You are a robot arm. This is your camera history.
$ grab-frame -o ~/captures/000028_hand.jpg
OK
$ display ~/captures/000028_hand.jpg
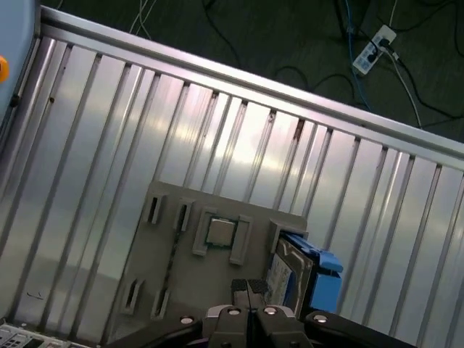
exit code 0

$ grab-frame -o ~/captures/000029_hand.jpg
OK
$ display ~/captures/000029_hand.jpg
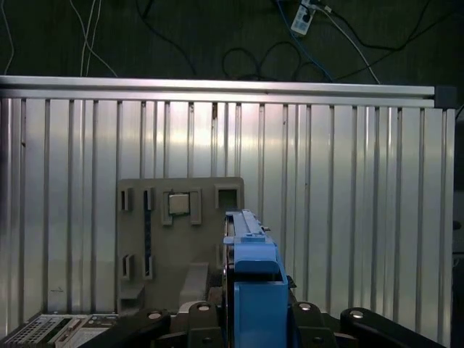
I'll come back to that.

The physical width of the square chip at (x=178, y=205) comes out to 3.1 centimeters.
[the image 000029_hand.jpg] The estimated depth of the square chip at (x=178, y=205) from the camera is 46.8 centimeters.
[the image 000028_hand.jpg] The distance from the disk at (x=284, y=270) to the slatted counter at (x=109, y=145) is 26.3 centimeters.
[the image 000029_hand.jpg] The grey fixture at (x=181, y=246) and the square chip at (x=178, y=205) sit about 7.0 centimeters from each other.
